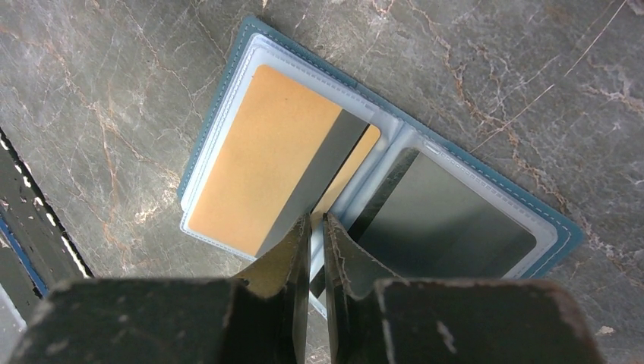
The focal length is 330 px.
**Question:** If the arm picks up objects in order from the right of the image to the left, which does it grab first, the wallet at (543,220) or the orange card at (266,167)?
**Answer:** the wallet

**Question:** If the gripper's shell got scuffed by the wallet at (543,220), which side, right or left in the camera's view, would the scuff most likely be on?
**Answer:** right

